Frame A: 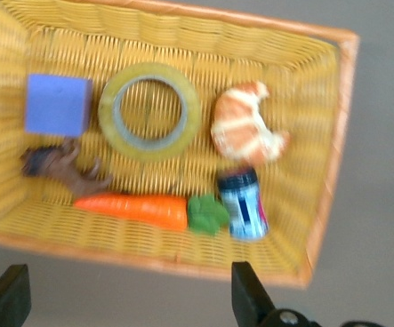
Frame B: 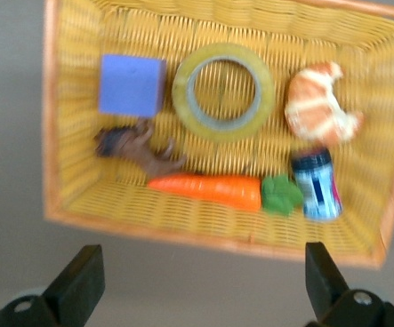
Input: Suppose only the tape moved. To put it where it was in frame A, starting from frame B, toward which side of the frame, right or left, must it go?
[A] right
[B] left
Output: [B]
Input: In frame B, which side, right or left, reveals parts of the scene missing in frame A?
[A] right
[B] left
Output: [B]
